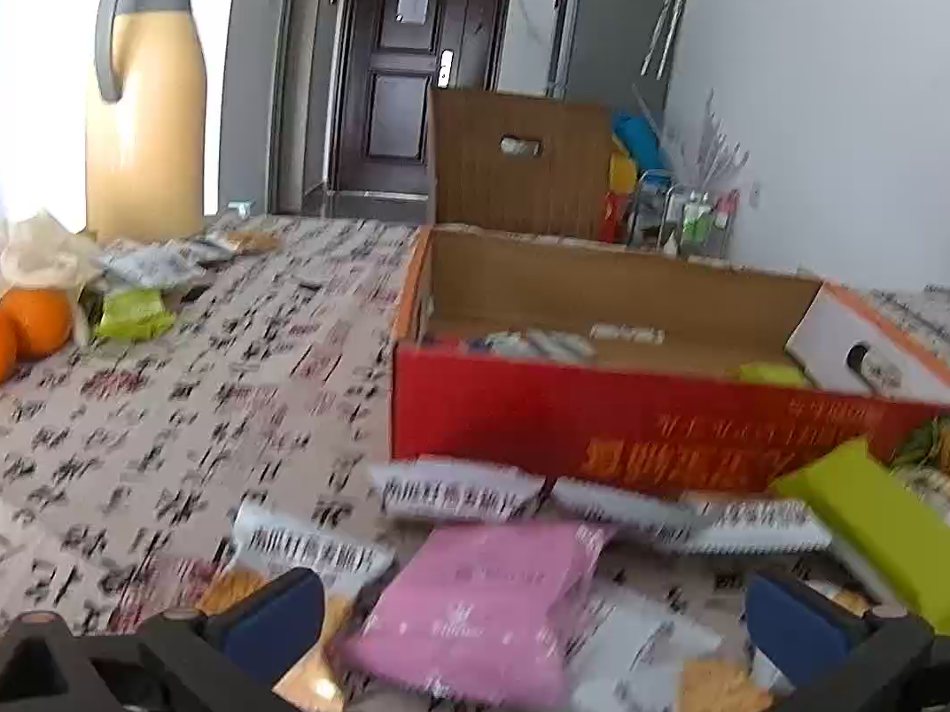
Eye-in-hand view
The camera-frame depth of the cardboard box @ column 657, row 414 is 0.291 m.
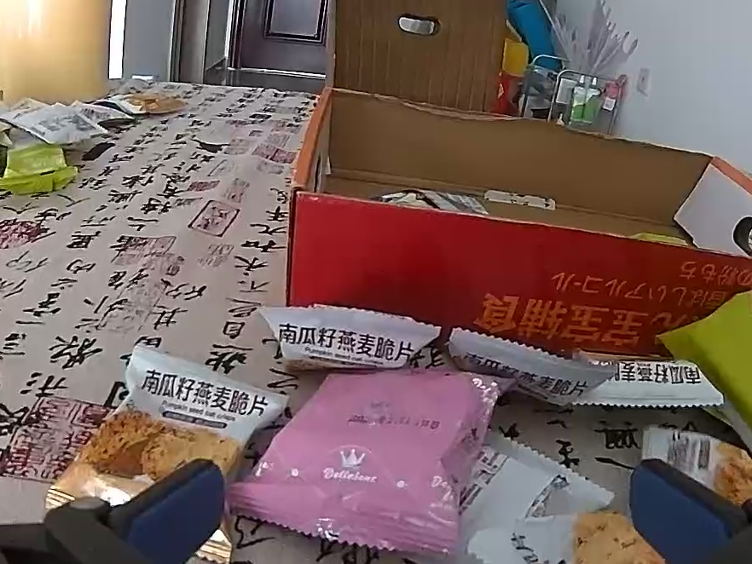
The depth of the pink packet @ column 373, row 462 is 0.189 m.
